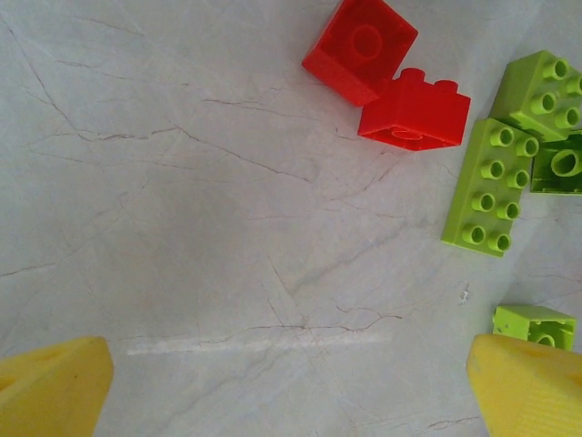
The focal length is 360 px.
<question>From the camera's perspective, does the square lime green brick at [539, 92] sit right or left of the hand?</question>
<answer>right</answer>
<question>Should the small lime green brick at [535, 325] go left or right, in this view, to end up in line with the gripper?</question>
<answer>left</answer>
<question>jaws right of the long lime green brick at [487, 187]? Write 1 for yes and 0 for no.</question>
<answer>0</answer>
<question>Starting from the long lime green brick at [487, 187], which way in the image do you go to reach the small lime green brick at [535, 325]: up or down?</question>
<answer>down</answer>
<question>Would the gripper's fingertips be past the long lime green brick at [487, 187] after a 200 millimeters push forward? Write 1 for yes and 0 for no.</question>
<answer>1</answer>
